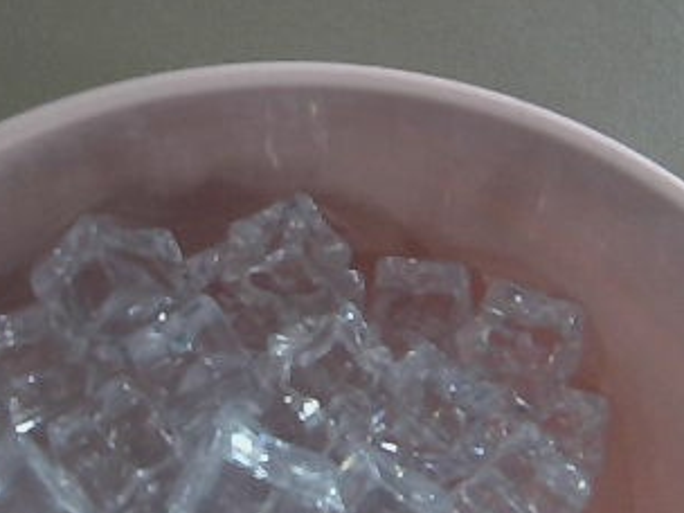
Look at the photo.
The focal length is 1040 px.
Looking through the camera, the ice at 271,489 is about 19.5 centimetres away.
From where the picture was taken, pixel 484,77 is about 25.0 centimetres away.
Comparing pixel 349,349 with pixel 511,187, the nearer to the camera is pixel 511,187.
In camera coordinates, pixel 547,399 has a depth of 21.3 centimetres.
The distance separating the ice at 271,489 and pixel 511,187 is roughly 7.1 centimetres.
